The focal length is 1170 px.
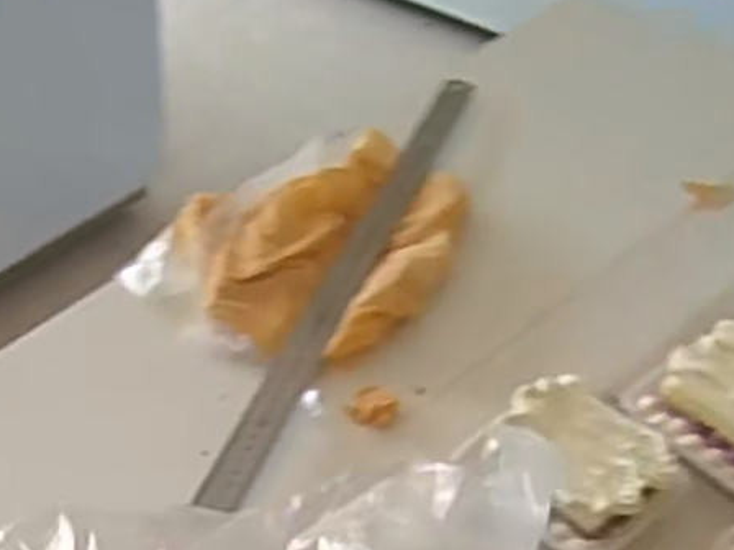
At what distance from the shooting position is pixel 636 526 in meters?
0.67

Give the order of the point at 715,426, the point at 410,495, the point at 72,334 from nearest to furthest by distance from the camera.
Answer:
1. the point at 410,495
2. the point at 715,426
3. the point at 72,334

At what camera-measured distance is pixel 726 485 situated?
0.71 meters

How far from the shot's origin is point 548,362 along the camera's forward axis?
0.80 metres

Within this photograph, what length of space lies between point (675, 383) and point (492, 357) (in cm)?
11.5

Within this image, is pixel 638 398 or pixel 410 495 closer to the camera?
pixel 410 495

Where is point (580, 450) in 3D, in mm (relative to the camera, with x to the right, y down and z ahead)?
(114, 98, 690)

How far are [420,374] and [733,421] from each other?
0.18 meters

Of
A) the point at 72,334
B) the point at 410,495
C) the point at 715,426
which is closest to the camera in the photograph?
the point at 410,495

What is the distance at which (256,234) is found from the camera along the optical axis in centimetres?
83.4

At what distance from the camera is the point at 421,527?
0.806 feet

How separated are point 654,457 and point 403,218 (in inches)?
10.33

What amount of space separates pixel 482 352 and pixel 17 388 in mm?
311

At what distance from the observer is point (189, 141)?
256.4cm

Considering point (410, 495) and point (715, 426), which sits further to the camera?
point (715, 426)

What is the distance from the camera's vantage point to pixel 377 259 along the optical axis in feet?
2.76

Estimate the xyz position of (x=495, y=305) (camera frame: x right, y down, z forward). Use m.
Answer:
(0.082, 0.021, 0.827)

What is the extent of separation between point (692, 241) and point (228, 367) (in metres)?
0.36

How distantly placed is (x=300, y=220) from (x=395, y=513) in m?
0.61

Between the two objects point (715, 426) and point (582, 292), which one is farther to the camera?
point (582, 292)

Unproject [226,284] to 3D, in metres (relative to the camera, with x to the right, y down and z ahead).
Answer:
(-0.097, 0.006, 0.801)

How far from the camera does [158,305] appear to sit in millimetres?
814

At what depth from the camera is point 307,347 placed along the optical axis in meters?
0.78
